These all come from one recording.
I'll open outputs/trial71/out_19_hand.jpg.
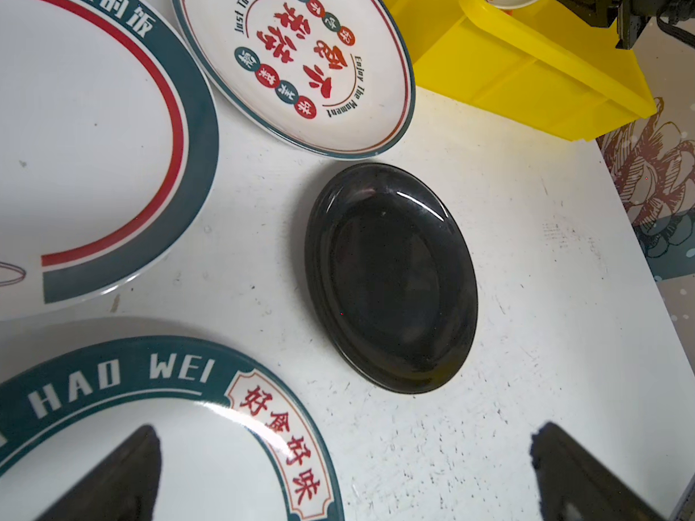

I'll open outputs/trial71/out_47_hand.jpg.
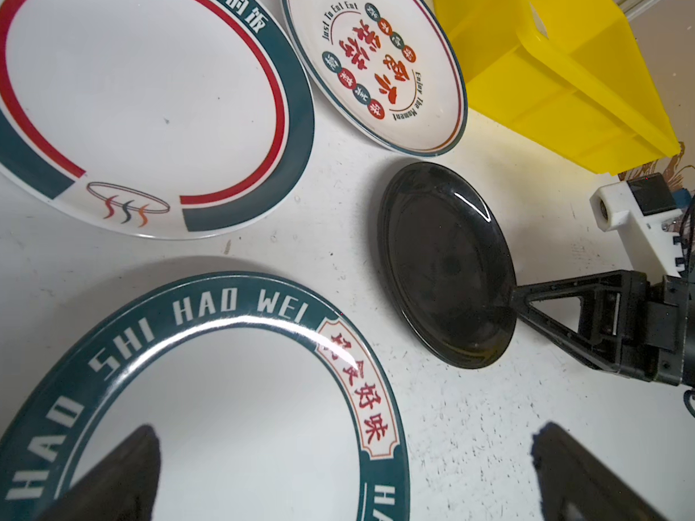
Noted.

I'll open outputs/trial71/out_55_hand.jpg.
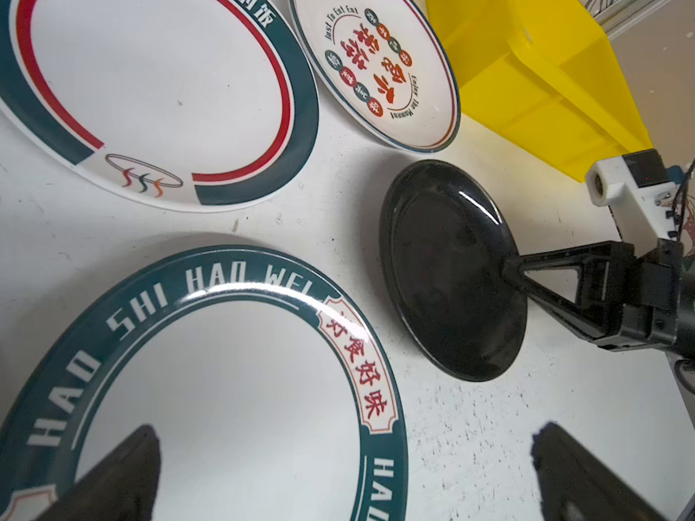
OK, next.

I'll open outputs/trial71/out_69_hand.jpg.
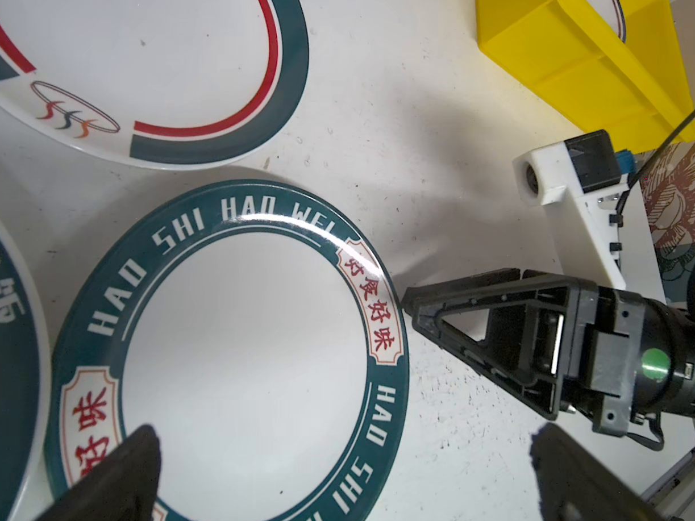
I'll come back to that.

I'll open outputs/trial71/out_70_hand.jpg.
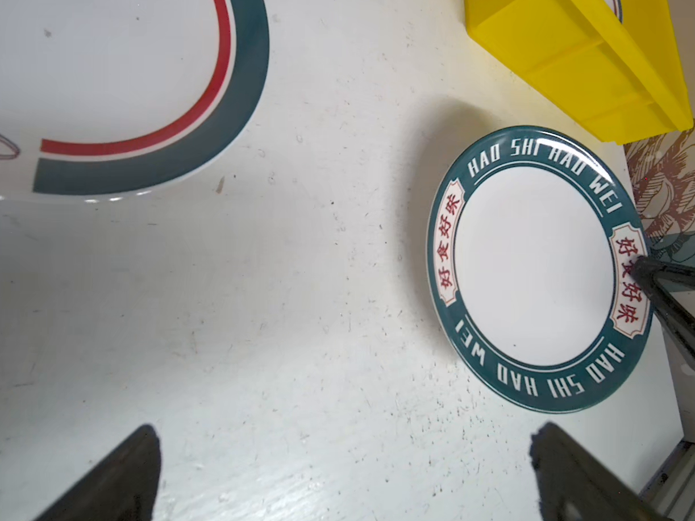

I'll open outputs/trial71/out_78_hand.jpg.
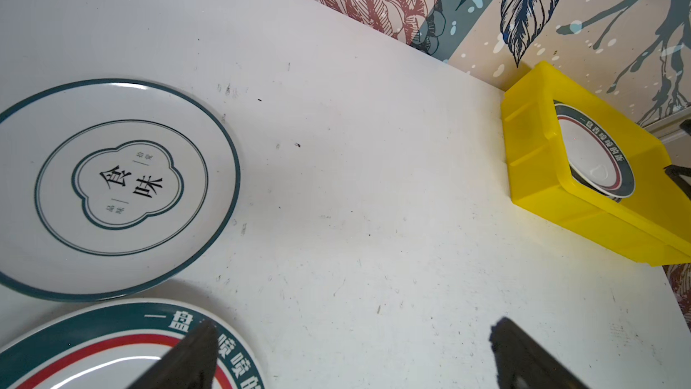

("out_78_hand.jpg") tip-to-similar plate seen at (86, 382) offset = 17.3 centimeters to the left, 10.9 centimeters down, 4.7 centimeters forward
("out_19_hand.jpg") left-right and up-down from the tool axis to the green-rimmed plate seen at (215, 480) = 5.8 centimeters to the left, 8.9 centimeters down
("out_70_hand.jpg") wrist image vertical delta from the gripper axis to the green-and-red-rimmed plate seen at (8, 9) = 9.0 centimeters up
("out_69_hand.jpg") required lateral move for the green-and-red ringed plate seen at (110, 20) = Left
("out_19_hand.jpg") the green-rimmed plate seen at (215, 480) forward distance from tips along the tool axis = 4.7 centimeters
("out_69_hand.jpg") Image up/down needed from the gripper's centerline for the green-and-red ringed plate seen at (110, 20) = Up
